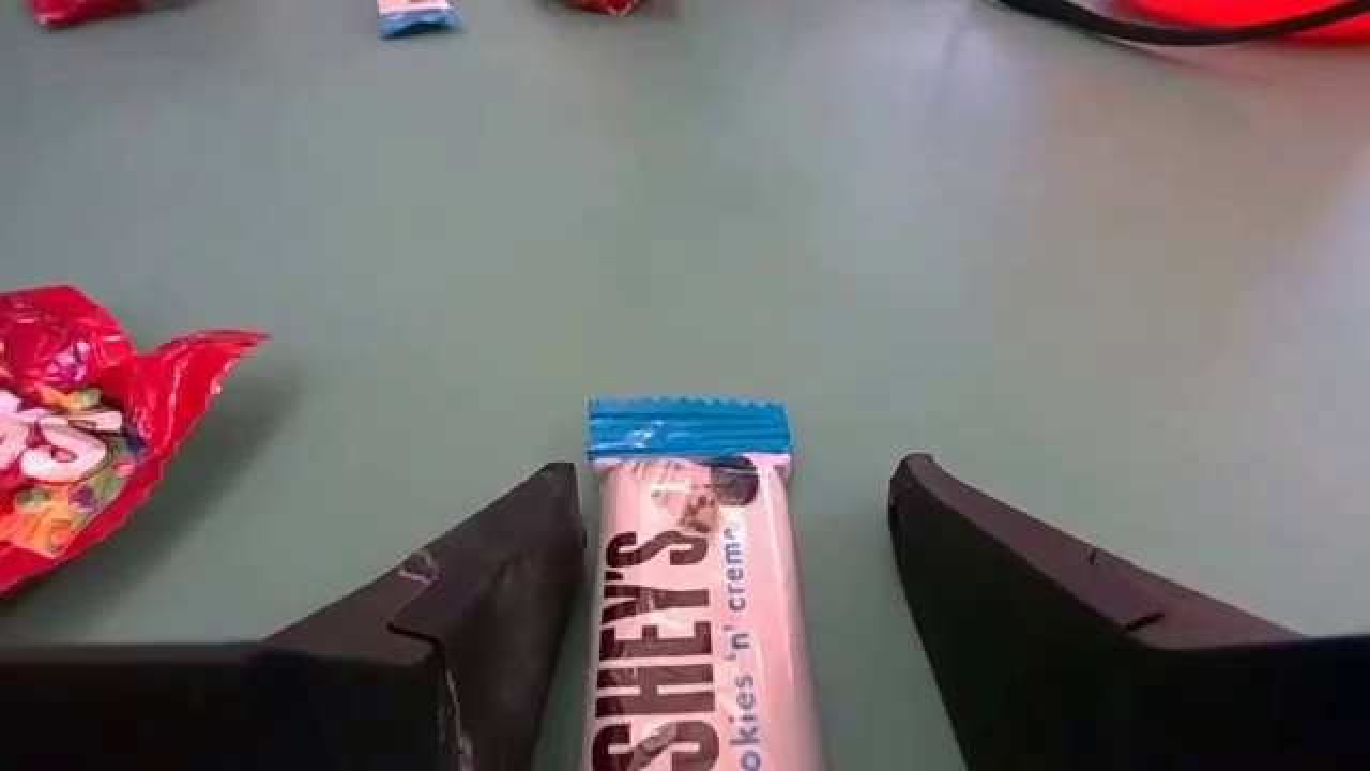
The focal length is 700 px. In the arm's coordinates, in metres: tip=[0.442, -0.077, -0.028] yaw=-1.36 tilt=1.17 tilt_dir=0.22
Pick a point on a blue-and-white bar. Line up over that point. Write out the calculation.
Blue-and-white bar: pixel (690, 590)
Spot straight below the gripper: (749, 503)
Error right in the picture ≈ -0.010 m
Error up in the picture ≈ -0.016 m
Picture right, in the arm's axes = (cos(yaw), sin(yaw)) = (cos(-1.36), sin(-1.36)) = (0.209, -0.978)
Picture up, in the arm's axes = (-sin(yaw), cos(yaw)) = (0.978, 0.209)
Move = error right × picture right + error up × picture up = -0.010 × (0.209, -0.978) + (-0.016) × (0.978, 0.209) = (-0.018, 0.006) m
Goal = tip + move = (0.442, -0.077) + (-0.018, 0.006) = (0.424, -0.071) m
Length of the move = √((-0.018)² + 0.006²) = 0.019 m
Lined up before moving (within 0.02 m)? 0.019 < 0.02, so yes
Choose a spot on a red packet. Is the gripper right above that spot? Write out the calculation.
Red packet: pixel (78, 429)
Spot straight below the gripper: (749, 503)
Error right in the picture ≈ -0.102 m
Error up in the picture ≈ 0.005 m
Picture right, in the arm's axes = (cos(yaw), sin(yaw)) = (cos(-1.36), sin(-1.36)) = (0.209, -0.978)
Picture up, in the arm's axes = (-sin(yaw), cos(yaw)) = (0.978, 0.209)
Move = error right × picture right + error up × picture up = -0.102 × (0.209, -0.978) + 0.005 × (0.978, 0.209) = (-0.016, 0.101) m
Goal = tip + move = (0.442, -0.077) + (-0.016, 0.101) = (0.426, 0.024) m
Length of the move = √((-0.016)² + 0.101²) = 0.102 m
Lined up (within 0.02 m)? 0.102 ≥ 0.02, so no
